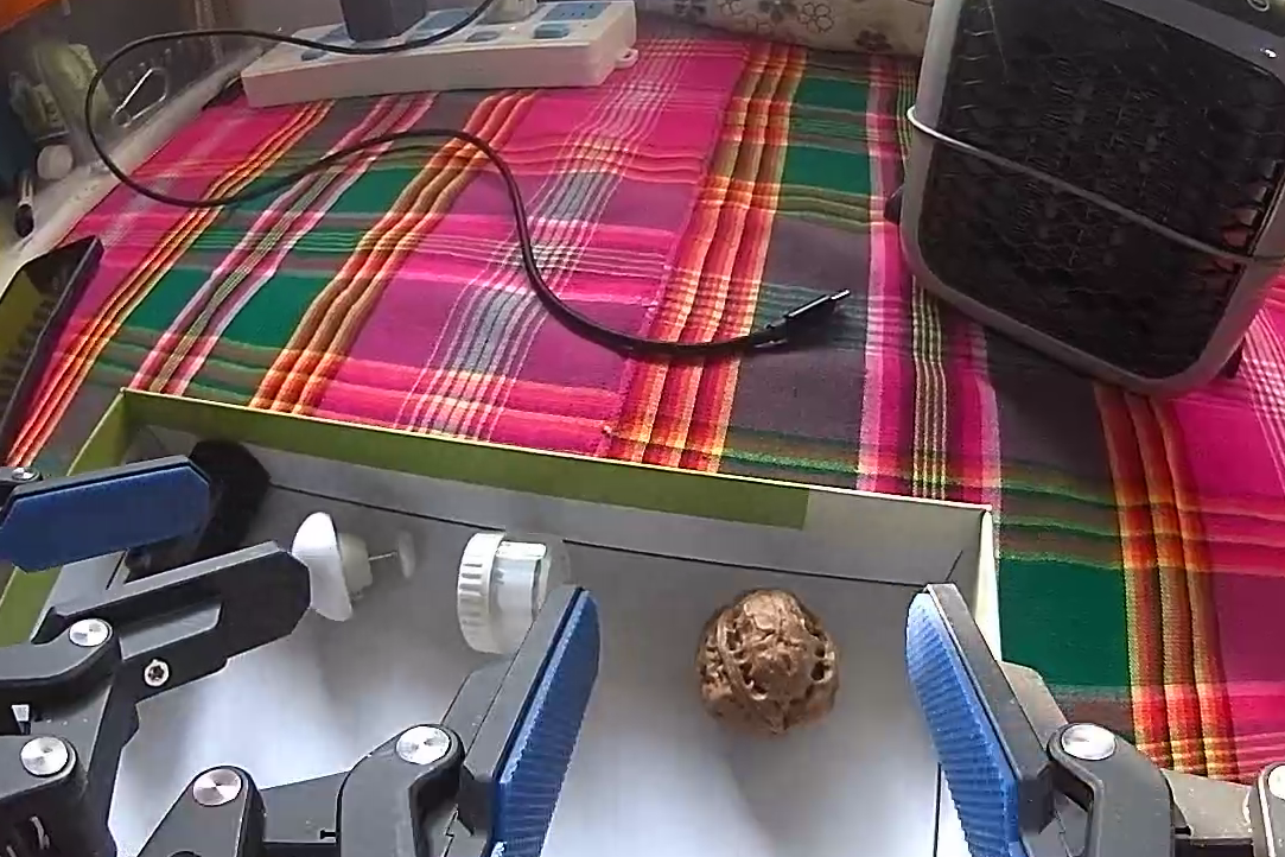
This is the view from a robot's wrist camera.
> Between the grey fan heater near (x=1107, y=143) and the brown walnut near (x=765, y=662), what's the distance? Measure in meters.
0.150 meters
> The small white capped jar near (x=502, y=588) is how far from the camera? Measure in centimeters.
13.9 centimeters
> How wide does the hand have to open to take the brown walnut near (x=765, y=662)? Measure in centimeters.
2.7 centimeters
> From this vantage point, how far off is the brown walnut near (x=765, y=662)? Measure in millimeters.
129 millimeters
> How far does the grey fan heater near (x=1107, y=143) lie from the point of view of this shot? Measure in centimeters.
16.2 centimeters
